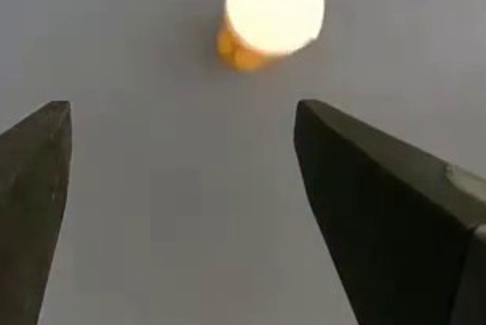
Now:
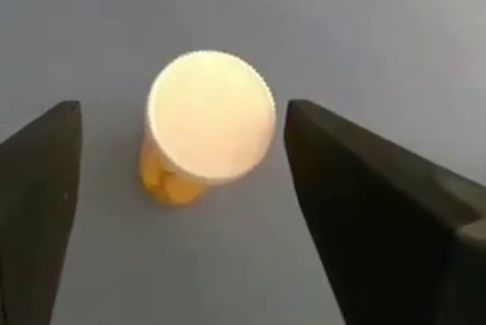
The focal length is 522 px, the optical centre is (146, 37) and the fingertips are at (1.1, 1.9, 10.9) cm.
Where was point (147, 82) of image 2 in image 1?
out of view
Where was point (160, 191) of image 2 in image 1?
[230, 58]
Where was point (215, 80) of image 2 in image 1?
out of view
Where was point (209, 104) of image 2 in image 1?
out of view
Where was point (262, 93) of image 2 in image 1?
out of view
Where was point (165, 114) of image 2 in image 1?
[238, 4]
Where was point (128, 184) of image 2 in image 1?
[205, 51]
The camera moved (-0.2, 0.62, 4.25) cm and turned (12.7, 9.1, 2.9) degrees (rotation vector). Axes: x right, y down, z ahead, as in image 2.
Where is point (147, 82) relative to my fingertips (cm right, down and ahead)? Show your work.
Same point in image 1: out of view, so can't triangulate
Depth ≈ 17.2 cm
Right of the camera = (x - centre x) · depth / focal length = (147 - 146) · 17.2 / 522 = 0.0 cm
Down from the camera = (y - centre y) · depth / focal length = (82 - 37) · 17.2 / 522 = 1.5 cm
Offset = (right, down, depth) - fingertips = (0.0, 1.5, 17.2) - (1.1, 1.9, 10.9) = (-1.1, -0.4, 6.3) cm
Between the fingers? no
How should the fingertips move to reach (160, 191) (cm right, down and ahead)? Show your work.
Same point in image 1: (230, 58)
Lens distortion: small
Without the rotation = (230, 58) rotated by (-12.7, -9.1, -2.9) degrees = (151, 174)
Disparity in y = 174 - 191 = -17 px
Pixels from centre = 174 - 37 = 137 px
Depth = (focal length · move down - pixels from centre · move ahead) / disparity = (522 · 0.62 - 137 · 4.25) / (-17) = (323.64 - 582.25) / (-17) = -258.61 / (-17) = 15.2 cm
Right of the camera = (x - centre x) · depth / focal length = (160 - 146) · 15.2 / 522 = 0.4 cm
Down from the camera = (y - centre y) · depth / focal length = (191 - 37) · 15.2 / 522 = 4.5 cm
Offset = (right, down, depth) - fingertips = (0.4, 4.5, 15.2) - (1.1, 1.9, 10.9) = (-0.7, 2.6, 4.3) cm
Between the fingers? no
